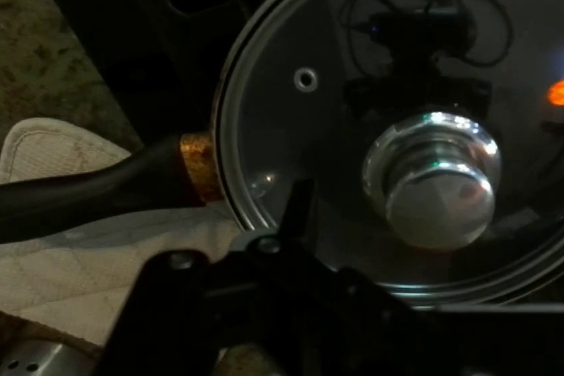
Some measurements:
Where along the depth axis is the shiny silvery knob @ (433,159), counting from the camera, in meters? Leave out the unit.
0.193
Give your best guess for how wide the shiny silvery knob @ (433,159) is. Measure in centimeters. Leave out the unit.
5.8
